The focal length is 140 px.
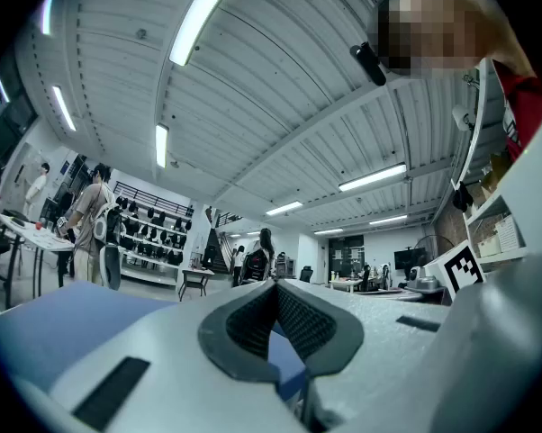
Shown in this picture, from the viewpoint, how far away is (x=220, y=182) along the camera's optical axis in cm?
352.8

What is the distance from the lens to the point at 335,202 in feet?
11.27

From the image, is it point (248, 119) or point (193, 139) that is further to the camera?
point (193, 139)

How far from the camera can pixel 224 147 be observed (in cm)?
233.1

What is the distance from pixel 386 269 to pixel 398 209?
79.04 inches

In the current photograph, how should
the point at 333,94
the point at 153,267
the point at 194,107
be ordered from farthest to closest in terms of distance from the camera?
the point at 153,267 > the point at 194,107 > the point at 333,94

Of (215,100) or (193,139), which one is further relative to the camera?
(193,139)

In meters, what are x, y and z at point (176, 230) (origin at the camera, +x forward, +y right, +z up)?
(3.069, -2.388, -0.376)

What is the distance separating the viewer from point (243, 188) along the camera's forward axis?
346.0 cm

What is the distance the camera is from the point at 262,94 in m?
1.39

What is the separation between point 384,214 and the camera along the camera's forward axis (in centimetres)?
383.4

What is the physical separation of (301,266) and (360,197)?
10.048 ft

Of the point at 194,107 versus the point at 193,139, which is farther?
the point at 193,139

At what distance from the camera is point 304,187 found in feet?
10.94

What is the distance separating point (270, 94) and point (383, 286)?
213.40 inches

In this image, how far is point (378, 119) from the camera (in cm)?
135.0

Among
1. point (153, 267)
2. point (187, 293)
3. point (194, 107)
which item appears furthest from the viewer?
point (153, 267)

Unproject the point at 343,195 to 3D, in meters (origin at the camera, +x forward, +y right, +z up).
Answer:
(3.248, 1.870, 0.531)

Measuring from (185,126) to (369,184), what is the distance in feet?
13.06

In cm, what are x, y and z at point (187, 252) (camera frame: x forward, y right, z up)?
(317.2, -215.4, -94.2)

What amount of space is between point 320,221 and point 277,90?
191.41 inches

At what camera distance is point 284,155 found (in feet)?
7.88

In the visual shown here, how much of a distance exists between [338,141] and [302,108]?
0.83 metres
